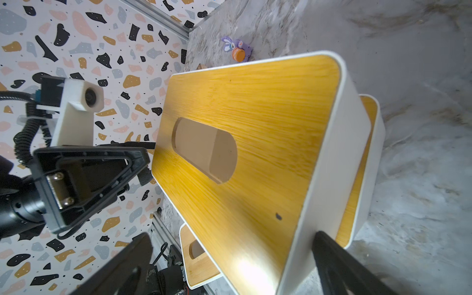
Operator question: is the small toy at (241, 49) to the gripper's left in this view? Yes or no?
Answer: no
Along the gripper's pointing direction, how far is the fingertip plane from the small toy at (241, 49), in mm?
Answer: The small toy at (241, 49) is 354 mm ahead.
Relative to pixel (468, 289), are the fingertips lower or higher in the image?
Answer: In the image, the fingertips appear higher than pixel (468, 289).
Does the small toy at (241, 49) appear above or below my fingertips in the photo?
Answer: The small toy at (241, 49) appears above the fingertips in the photo.
